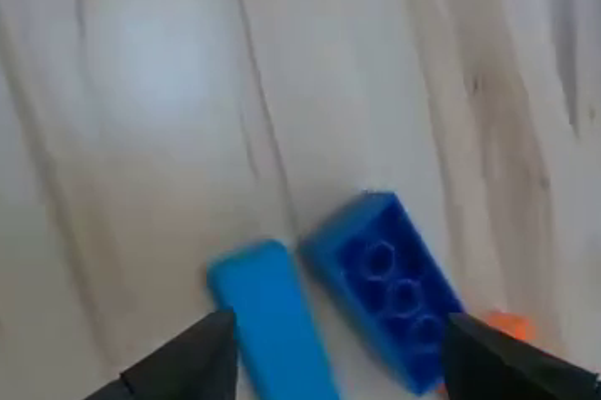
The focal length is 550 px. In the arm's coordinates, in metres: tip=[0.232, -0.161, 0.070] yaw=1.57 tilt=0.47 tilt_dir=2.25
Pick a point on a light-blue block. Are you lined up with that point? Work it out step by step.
Light-blue block: at (279, 375)
Spot straight below the gripper: (251, 289)
Error right in the picture ≈ 0.009 m
Error up in the picture ≈ -0.028 m
Picture right, in the arm's axes = (cos(yaw), sin(yaw)) = (cos(1.57), sin(1.57)) = (0.001, 1.000)
Picture up, in the arm's axes = (-sin(yaw), cos(yaw)) = (-1.000, 0.001)
Move = error right * picture right + error up * picture up = 0.009 * (0.001, 1.000) + (-0.028) * (-1.000, 0.001) = (0.028, 0.009) m
Target = tip + move = (0.232, -0.161) + (0.028, 0.009) = (0.260, -0.152) m
Distance to move = sqrt(0.028^2 + 0.009^2) = 0.029 m
Lined up (within 0.02 m)? 0.029 >= 0.02, so no
